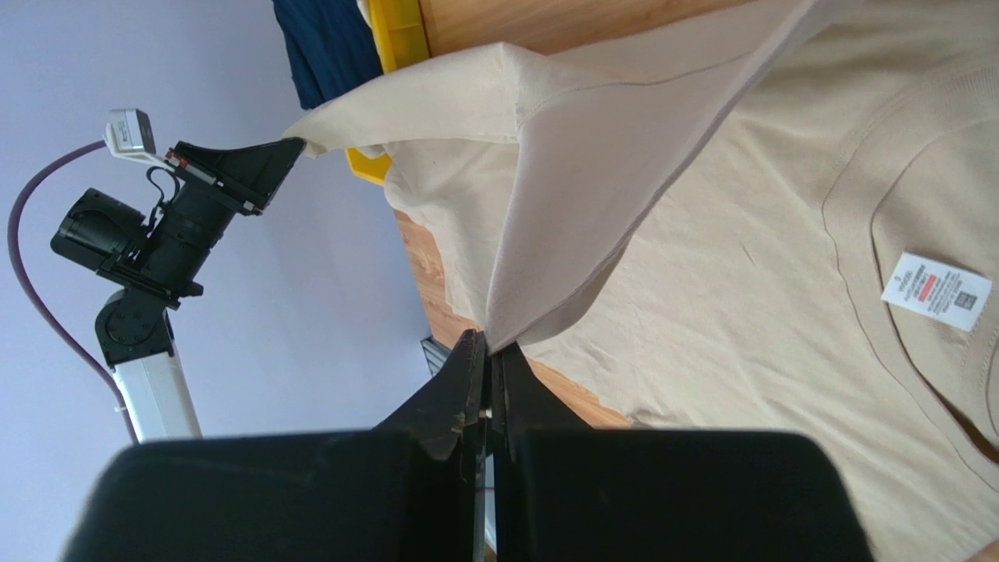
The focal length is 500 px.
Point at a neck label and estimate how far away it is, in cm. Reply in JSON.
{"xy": [936, 293], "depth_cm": 24.7}
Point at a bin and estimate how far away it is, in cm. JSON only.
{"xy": [399, 29], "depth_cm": 52.9}
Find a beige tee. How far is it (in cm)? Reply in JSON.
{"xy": [727, 257], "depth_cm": 34.3}
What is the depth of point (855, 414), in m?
0.308
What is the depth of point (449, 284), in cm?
79.7
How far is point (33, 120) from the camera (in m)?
0.676
